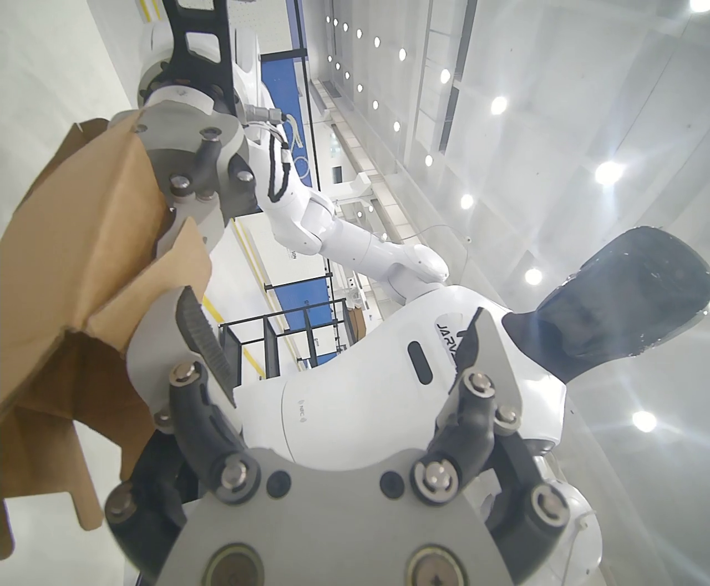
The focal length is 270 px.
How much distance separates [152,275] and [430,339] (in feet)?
1.247

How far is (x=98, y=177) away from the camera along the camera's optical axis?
0.083 metres

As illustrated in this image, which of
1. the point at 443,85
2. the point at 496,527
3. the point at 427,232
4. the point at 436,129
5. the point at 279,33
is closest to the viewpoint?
the point at 496,527

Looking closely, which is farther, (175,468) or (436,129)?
(436,129)

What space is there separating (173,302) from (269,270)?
3.955m

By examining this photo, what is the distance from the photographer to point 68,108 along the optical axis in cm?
29.4

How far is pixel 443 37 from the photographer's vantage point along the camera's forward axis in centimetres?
386.1

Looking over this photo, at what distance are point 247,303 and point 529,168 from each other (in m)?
4.115

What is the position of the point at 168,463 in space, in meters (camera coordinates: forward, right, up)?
(0.070, -0.047, -0.046)

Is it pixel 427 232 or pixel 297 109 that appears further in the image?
pixel 427 232

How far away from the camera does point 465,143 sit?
4171 millimetres

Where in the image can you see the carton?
(84, 232)

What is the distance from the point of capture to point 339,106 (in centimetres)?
646.7

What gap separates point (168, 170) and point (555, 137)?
441.7 cm

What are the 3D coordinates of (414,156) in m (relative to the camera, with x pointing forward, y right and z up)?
(5.281, 1.520, 2.858)

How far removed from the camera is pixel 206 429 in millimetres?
68

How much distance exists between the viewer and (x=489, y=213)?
13.589 feet

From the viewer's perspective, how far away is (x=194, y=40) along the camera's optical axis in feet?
0.491
